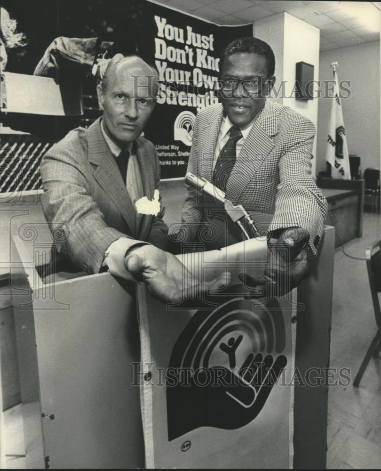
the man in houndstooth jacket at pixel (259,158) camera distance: 1.68 m
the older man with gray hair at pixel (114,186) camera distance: 1.64 m
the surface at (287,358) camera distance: 1.69 m
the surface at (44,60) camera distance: 1.51 m
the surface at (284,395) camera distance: 1.71 m
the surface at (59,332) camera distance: 1.33 m
